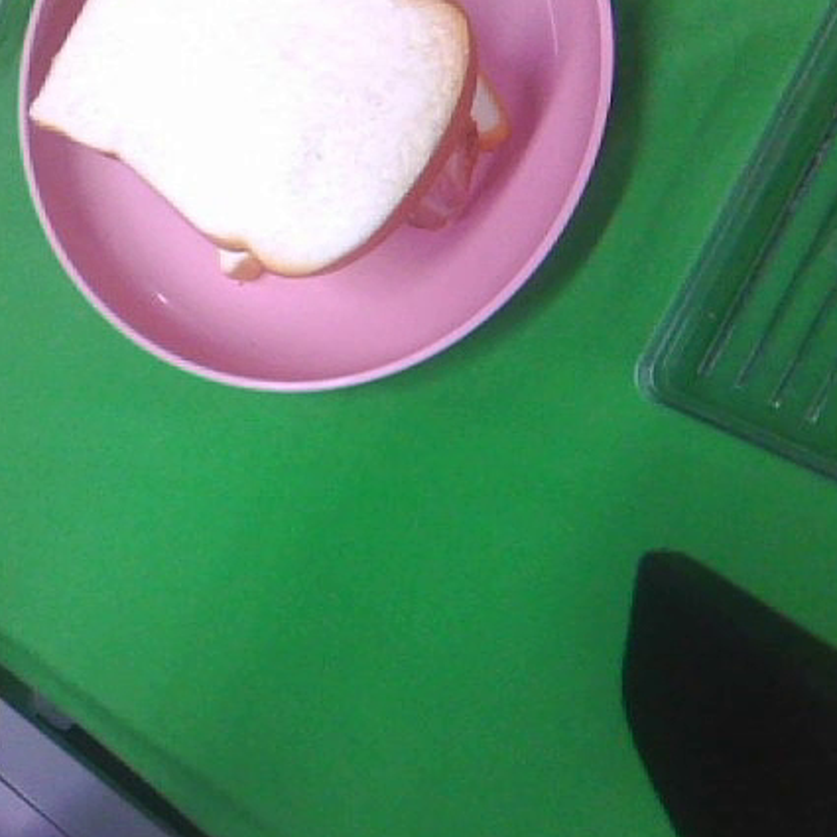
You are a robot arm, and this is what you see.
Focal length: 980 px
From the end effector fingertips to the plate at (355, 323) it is 22.9 cm.
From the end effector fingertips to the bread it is 22.0 cm.
